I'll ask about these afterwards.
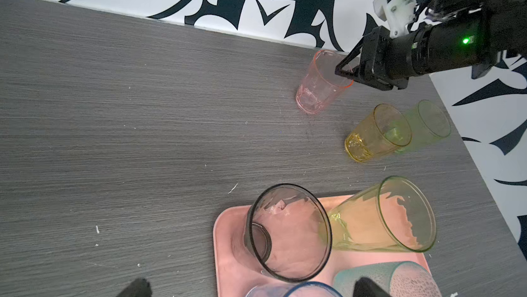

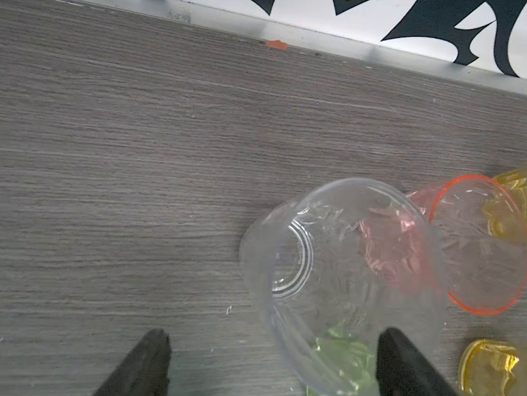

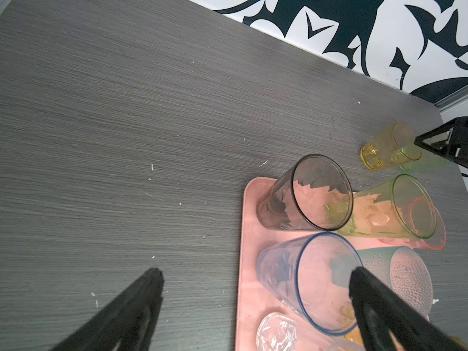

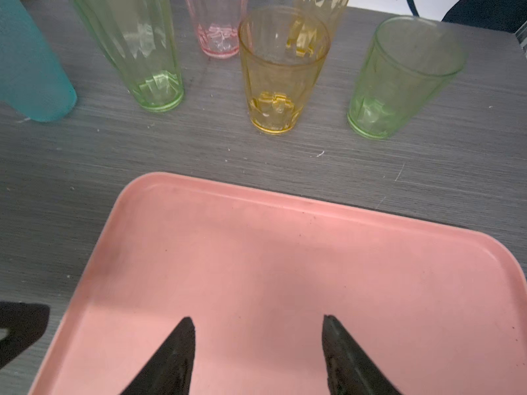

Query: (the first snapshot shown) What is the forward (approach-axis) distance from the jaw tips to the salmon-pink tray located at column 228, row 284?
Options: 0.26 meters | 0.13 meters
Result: 0.13 meters
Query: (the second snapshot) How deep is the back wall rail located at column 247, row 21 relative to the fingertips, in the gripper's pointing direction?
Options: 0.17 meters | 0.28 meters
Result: 0.28 meters
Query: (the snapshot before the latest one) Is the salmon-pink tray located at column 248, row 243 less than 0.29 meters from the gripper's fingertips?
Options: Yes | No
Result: Yes
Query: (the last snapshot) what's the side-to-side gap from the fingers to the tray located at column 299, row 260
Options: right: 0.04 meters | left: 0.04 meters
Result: right: 0.04 meters
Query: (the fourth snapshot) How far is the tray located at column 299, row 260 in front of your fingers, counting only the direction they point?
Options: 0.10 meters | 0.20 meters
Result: 0.10 meters
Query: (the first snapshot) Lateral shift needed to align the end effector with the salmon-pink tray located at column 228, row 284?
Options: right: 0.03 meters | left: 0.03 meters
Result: left: 0.03 meters
